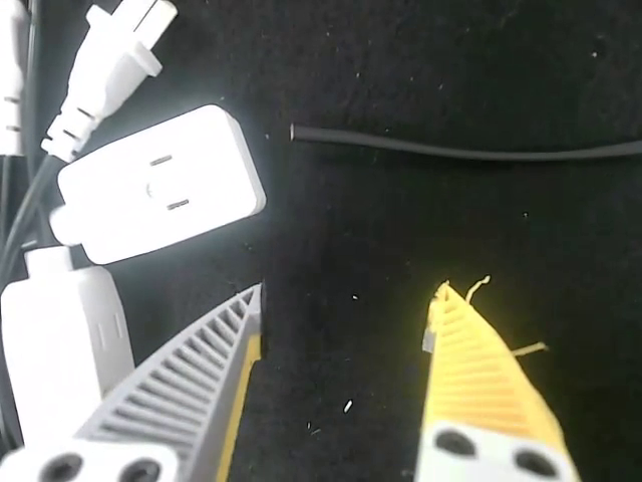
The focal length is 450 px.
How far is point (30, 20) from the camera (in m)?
0.125
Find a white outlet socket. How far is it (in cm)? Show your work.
Pixel: (155, 182)
Edges: (51, 225), (249, 152)
Size in the image = √((249 − 51)² + (225 − 152)²) = 211 px
Physical size ≈ 5.6 cm
Distance from the camera = focal length × physical size / size in the image = 450 × 5.6 / 211 = 11.9 cm
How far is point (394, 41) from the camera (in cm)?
14.1
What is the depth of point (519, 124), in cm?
14.4
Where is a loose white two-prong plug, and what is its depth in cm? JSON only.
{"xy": [110, 65], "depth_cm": 12.1}
